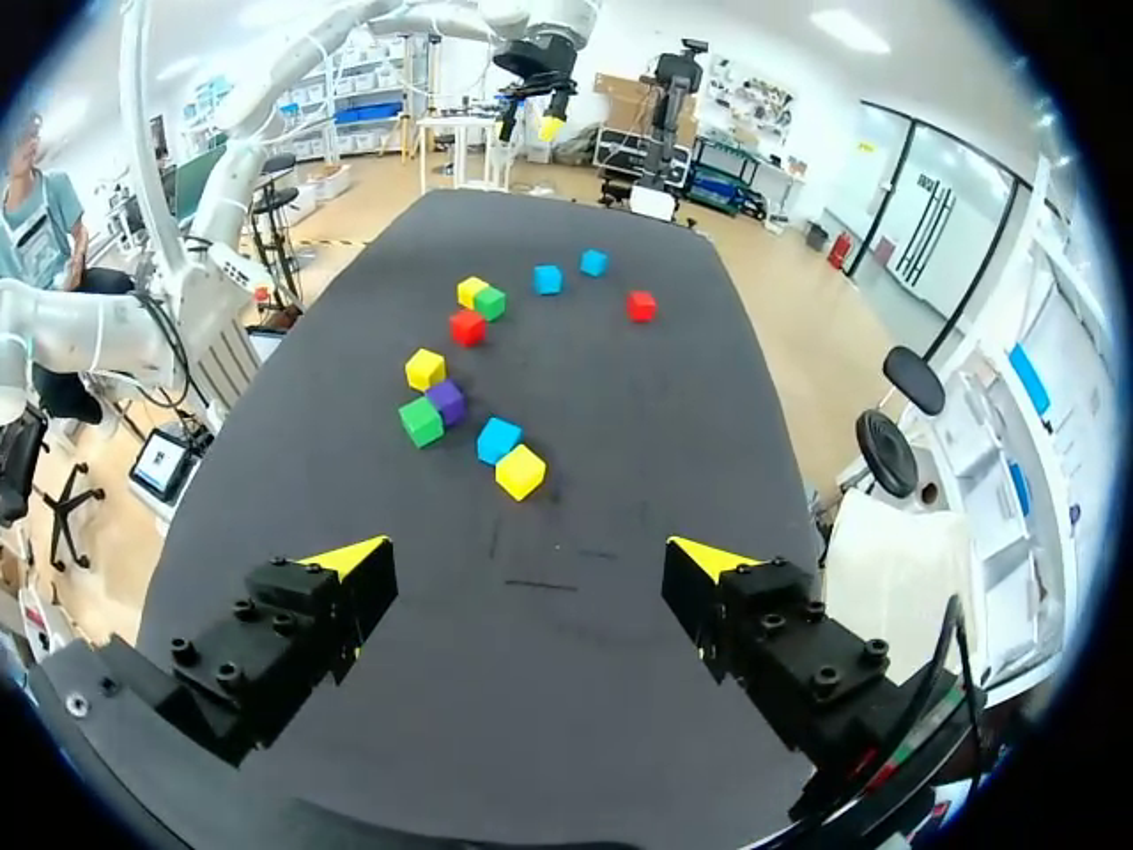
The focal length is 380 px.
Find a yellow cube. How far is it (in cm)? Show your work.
Position in the image: (521, 470)
Opposite edges: (504, 488), (537, 456)
Size in pixels = sqrt((537 - 504)**2 + (488 - 456)**2) = 46 px
Actual size ~ 3.9 cm
Depth = focal length * actual size / size in pixels = 380 * 3.9 / 46 = 32.2 cm
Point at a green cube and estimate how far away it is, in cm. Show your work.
Position in the image: (422, 424)
Opposite edges: (413, 403), (433, 442)
Size in pixels = sqrt((433 - 413)**2 + (442 - 403)**2) = 44 px
Actual size ~ 4.1 cm
Depth = focal length * actual size / size in pixels = 380 * 4.1 / 44 = 35.4 cm
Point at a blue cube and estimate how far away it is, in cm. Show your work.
Position in the image: (501, 434)
Opposite edges: (487, 463), (507, 422)
Size in pixels = sqrt((507 - 487)**2 + (463 - 422)**2) = 46 px
Actual size ~ 4.1 cm
Depth = focal length * actual size / size in pixels = 380 * 4.1 / 46 = 33.9 cm
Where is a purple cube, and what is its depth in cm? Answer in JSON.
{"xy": [447, 397], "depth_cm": 34.4}
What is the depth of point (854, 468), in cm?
120.6
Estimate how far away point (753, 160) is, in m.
2.859
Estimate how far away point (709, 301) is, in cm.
57.0
